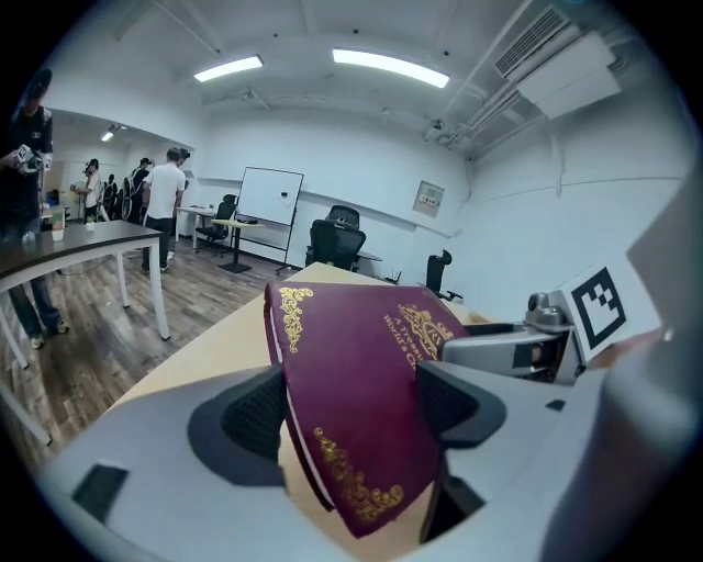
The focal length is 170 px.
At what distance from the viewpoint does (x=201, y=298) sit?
1.359 m

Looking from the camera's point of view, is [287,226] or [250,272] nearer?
[250,272]

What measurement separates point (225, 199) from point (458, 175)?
4.145 metres

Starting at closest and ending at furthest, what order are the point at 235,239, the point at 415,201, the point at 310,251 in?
the point at 310,251
the point at 235,239
the point at 415,201

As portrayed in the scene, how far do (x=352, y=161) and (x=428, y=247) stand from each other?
1.990 m

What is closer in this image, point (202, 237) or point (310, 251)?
point (310, 251)

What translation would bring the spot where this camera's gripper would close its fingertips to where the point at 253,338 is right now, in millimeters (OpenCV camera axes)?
(-180, 45, 146)

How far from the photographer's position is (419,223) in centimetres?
263.5

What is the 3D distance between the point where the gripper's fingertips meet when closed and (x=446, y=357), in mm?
77

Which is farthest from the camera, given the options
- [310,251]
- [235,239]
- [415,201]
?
[415,201]

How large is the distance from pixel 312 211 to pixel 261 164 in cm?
138.1

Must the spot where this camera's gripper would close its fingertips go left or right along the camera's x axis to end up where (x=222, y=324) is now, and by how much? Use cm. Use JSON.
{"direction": "left", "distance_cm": 24.8}

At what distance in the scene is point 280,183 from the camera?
241.4cm

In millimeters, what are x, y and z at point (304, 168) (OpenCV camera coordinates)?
(-818, -1986, 2473)

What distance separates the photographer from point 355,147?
232.8 centimetres

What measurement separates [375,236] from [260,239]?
2163 millimetres

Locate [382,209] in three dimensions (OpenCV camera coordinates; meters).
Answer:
(0.517, -1.242, 2.617)

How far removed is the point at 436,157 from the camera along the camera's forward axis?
7.456ft

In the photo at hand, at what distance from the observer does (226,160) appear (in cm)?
241.8

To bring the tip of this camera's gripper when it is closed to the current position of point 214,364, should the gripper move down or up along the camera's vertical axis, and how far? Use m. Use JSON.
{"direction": "down", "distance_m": 0.062}

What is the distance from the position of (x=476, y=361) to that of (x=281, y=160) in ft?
11.528

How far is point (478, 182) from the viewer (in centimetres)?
207.9

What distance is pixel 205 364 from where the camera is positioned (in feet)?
0.558

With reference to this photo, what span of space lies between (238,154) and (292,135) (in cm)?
117.6

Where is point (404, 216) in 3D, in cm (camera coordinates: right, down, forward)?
(89.5, -112.4, 262.5)

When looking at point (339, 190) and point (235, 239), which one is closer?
point (235, 239)

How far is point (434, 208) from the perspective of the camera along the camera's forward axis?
2536mm
